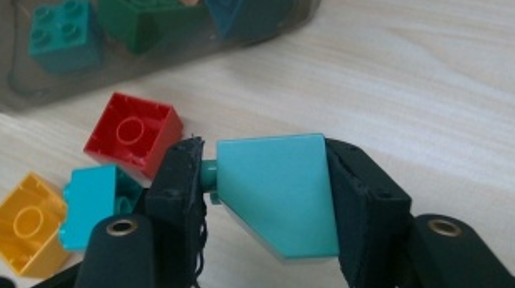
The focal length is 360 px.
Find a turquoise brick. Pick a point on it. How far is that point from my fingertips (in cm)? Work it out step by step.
Where the fingertips would meet: pixel (258, 164), depth ≈ 11.2 cm
Turquoise brick: pixel (267, 172), depth ≈ 9.8 cm
Forward = object depth - fingertip depth = 9.8 - 11.2 = -1.4 cm
Right of the fingertips ≈ 0.1 cm
Down from the fingertips ≈ 0.1 cm
Straight-line distance = sqrt(forward^2 + right^2 + down^2) = sqrt((-1.4)^2 + 0.1^2 + 0.1^2) = 1.4 cm
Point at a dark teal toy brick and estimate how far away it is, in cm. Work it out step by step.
Pixel: (67, 35)
Edge pixels: (29, 45), (99, 29)
Span in the image = sqrt((99 - 29)^2 + (45 - 29)^2) = 72 px
Physical span ≈ 3.0 cm
Distance = focal length * physical span / span in the image = 360 * 3.0 / 72 = 15.0 cm
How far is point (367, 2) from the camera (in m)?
0.198
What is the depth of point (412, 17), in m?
0.190
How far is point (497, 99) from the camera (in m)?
0.164
